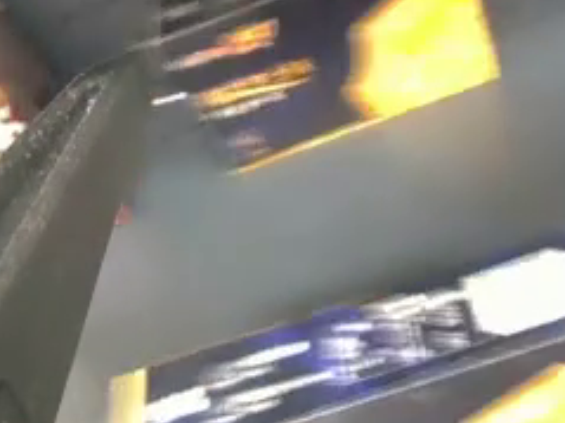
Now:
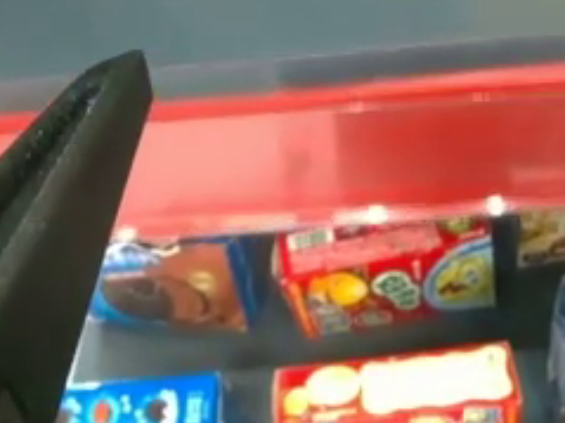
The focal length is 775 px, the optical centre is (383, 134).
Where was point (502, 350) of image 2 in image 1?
out of view
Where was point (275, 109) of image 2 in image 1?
out of view
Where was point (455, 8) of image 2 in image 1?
out of view
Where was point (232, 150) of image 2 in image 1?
out of view
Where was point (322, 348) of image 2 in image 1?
out of view
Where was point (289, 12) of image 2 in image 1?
out of view
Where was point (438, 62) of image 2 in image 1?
out of view
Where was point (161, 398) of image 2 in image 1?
out of view
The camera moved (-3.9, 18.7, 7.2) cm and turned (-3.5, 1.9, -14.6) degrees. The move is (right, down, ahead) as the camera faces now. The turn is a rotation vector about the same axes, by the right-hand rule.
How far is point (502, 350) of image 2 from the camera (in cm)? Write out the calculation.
Match in image 1: out of view, so can't triangulate
Depth by eye: about 46.8 cm
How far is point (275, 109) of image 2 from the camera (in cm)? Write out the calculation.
Match in image 1: out of view, so can't triangulate
Depth by eye: about 20.6 cm
